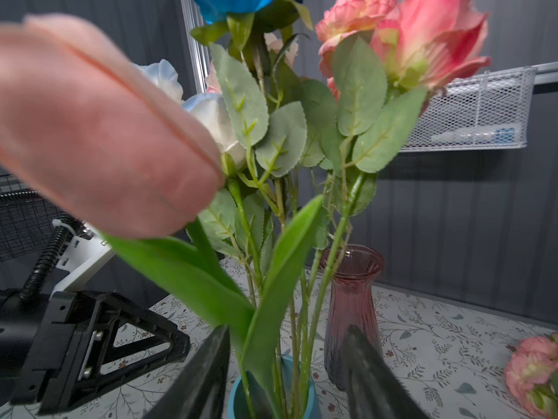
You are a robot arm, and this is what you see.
If the pink vase at (351,303) is the target, is a rightward correction in the camera view the wrong move?
no
If the column index for the pink vase at (351,303) were accidentally copied from the blue vase at (240,405), would it be too small or too large, with columns numbered left to right?
too small
Suppose the picture were reflected as in a mirror. Where would the gripper sit relative to the pink rose at (428,39), right or left?
right
Which side of the pink rose at (428,39), left or right in the camera view, faces away from the blue vase at (240,405)?
right
Pushing a blind up over this picture from the bottom, which disappears first: the pink rose at (428,39) or the pink vase at (351,303)?
the pink vase
Would the blue vase at (240,405) need a longer hook than the pink vase at (351,303) to pull it in to the camera?
no
